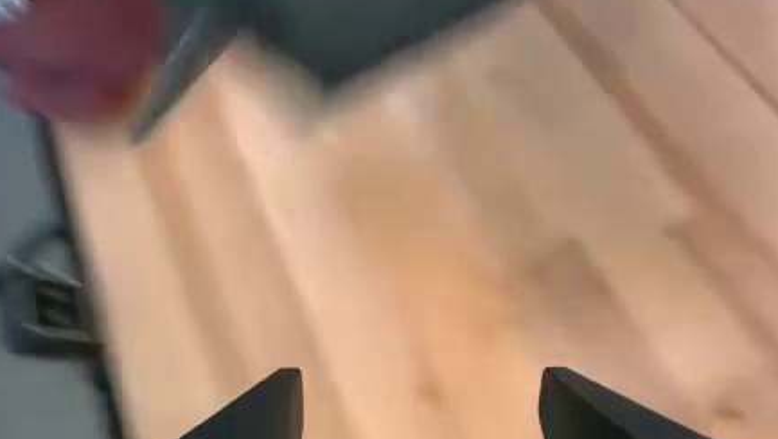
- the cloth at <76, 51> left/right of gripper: left
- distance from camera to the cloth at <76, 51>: 39.8 centimeters
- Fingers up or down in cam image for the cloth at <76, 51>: up
